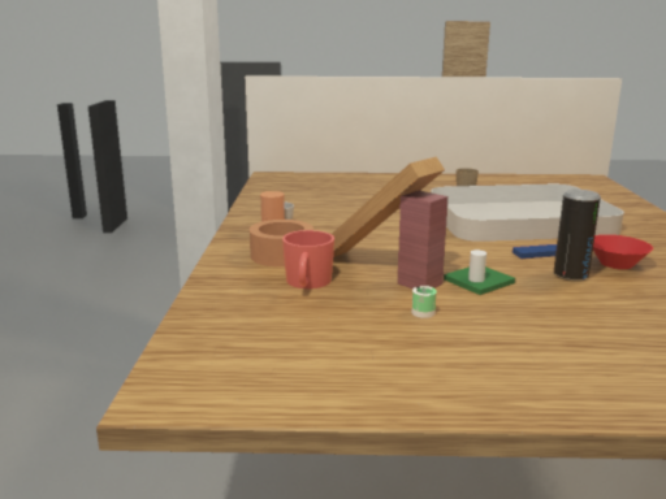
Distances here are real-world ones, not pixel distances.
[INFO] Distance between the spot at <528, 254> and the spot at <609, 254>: 12.5 centimeters
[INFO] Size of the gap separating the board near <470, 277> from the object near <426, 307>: 9.2 centimeters
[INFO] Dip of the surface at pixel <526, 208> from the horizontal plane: 1 deg
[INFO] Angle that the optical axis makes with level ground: 20 deg
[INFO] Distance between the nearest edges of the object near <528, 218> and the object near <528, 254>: 5.9 centimeters
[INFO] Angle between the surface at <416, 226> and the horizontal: 90 deg
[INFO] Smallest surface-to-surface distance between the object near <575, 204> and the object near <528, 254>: 5.8 centimeters
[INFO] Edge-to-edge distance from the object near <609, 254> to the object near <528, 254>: 3.9 centimeters
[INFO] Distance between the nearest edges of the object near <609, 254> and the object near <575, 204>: 3.1 centimeters
